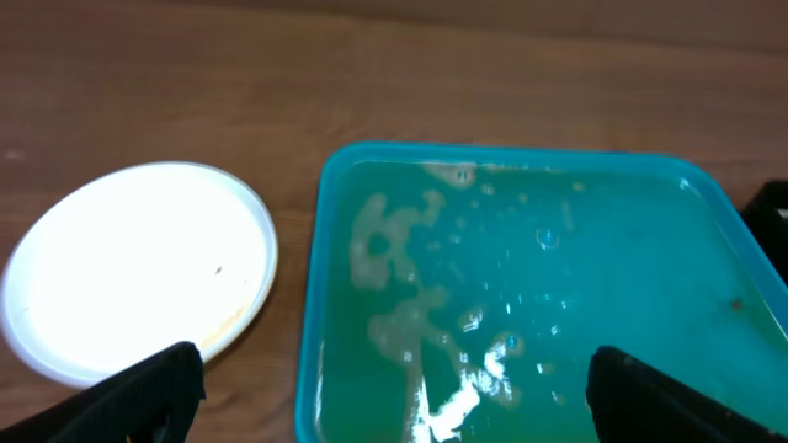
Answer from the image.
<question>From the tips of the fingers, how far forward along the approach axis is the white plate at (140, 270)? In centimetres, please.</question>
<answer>19.7 cm.</answer>
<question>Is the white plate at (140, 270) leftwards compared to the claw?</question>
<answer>Yes.</answer>
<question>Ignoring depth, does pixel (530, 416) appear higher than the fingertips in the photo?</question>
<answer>No.</answer>
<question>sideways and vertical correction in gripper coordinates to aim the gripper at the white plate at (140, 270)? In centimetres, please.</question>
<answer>Left by 20.4 cm, then down by 10.2 cm.</answer>
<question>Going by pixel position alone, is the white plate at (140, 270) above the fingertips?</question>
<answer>Yes.</answer>
